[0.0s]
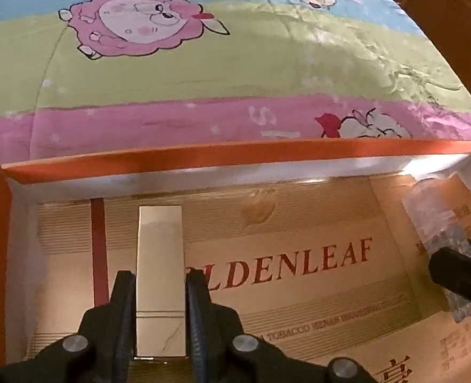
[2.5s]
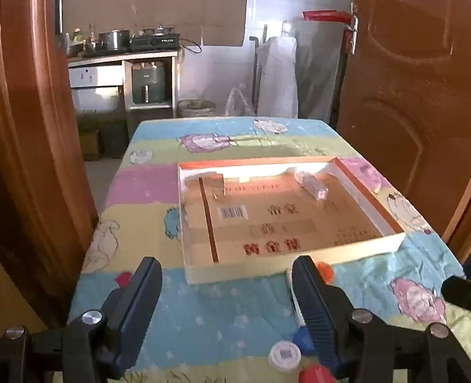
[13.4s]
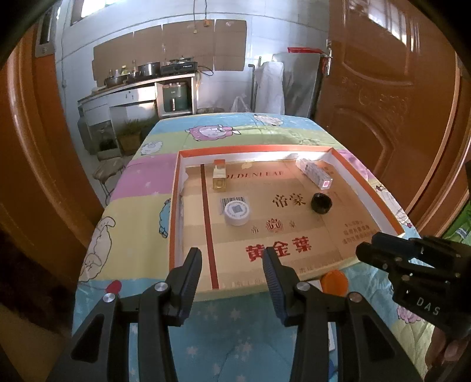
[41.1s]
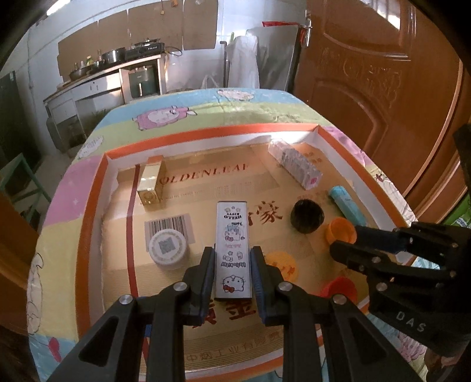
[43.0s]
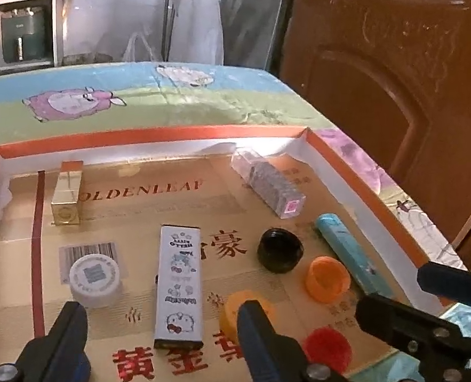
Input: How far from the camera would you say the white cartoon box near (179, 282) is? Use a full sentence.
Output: The z-distance from the camera to the white cartoon box near (179, 282) is 172 millimetres.
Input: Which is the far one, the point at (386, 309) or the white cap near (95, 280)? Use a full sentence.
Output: Of the point at (386, 309) and the white cap near (95, 280), the camera is farther from the white cap near (95, 280).
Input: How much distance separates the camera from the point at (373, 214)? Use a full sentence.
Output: The depth of the point at (373, 214) is 265 millimetres.
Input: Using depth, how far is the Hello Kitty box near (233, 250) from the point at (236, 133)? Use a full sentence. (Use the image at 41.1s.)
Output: The Euclidean distance from the Hello Kitty box near (233, 250) to the point at (236, 133) measures 150 millimetres.
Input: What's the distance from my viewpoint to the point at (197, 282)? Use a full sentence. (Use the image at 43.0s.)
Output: The distance from the camera to the point at (197, 282) is 176 millimetres.
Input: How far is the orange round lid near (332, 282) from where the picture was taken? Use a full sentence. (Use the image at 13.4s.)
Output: The camera sees the orange round lid near (332, 282) at a depth of 153 millimetres.
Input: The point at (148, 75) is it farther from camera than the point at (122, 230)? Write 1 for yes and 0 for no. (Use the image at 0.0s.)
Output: 1
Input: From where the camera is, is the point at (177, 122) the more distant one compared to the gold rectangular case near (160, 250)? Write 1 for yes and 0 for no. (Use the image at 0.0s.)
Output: 1
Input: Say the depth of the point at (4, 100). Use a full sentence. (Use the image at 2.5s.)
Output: The distance between the lens and the point at (4, 100) is 165 millimetres.
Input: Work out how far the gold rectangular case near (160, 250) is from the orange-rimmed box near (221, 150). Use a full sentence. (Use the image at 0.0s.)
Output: Taking depth into account, the gold rectangular case near (160, 250) and the orange-rimmed box near (221, 150) are 47 millimetres apart.
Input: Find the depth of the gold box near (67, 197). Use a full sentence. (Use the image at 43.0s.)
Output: As far as I can tell, the gold box near (67, 197) is 192 millimetres from the camera.
